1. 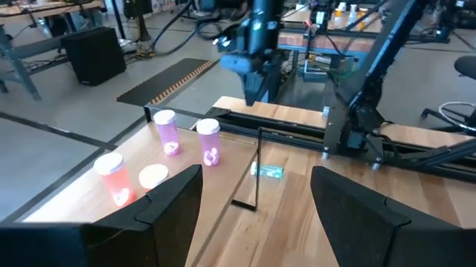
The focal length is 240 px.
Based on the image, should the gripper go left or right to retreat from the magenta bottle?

right

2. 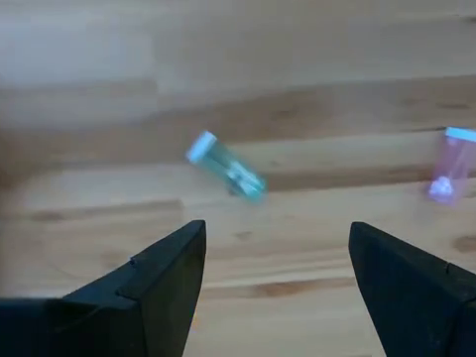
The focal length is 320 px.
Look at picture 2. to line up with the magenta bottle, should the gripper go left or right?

right

